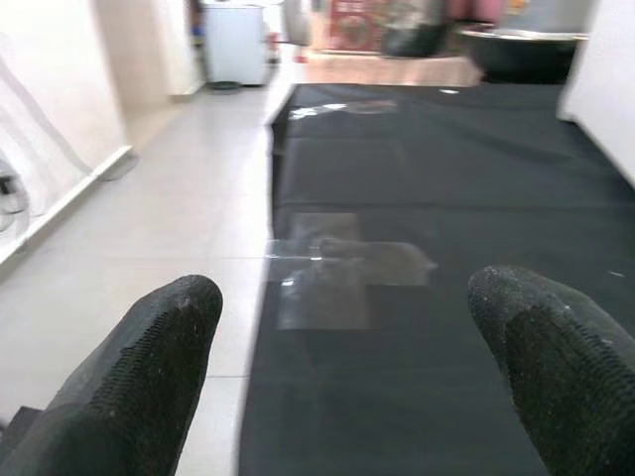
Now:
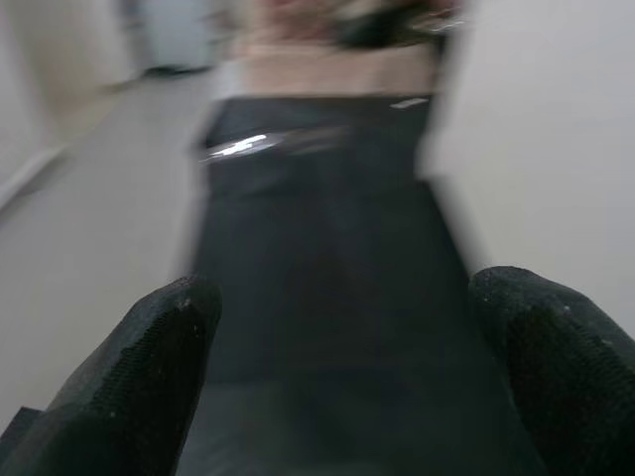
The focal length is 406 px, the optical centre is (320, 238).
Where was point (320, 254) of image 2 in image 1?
[379, 164]
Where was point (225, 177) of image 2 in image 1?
[304, 122]
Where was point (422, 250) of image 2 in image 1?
[455, 166]
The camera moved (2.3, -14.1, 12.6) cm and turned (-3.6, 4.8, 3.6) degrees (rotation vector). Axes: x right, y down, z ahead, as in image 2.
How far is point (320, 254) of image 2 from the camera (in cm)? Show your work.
Match in image 1: (379, 164)
Lens distortion: small
Without the rotation = (379, 164) rotated by (3.6, -4.8, -3.6) degrees = (340, 135)
Shift in y = 135 - 254 = -119 px
Pixels from centre = 135 - 238 = -103 px
Depth = (focal length * move down - pixels from centre * move ahead) / shift = (406 * (-14.1) - (-103) * 12.6) / (-119) = (-5724.6 - (-1297.8)) / (-119) = -4426.8 / (-119) = 37.2 cm
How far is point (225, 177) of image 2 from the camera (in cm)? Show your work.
Match in image 1: (304, 122)
Lens distortion: small
Without the rotation = (304, 122) rotated by (3.6, -4.8, -3.6) degrees = (261, 95)
Shift in y = 95 - 177 = -82 px
Pixels from centre = 95 - 238 = -143 px
Depth = (focal length * move down - pixels from centre * move ahead) / shift = (406 * (-14.1) - (-143) * 12.6) / (-82) = (-5724.6 - (-1801.8)) / (-82) = -3922.8 / (-82) = 47.8 cm
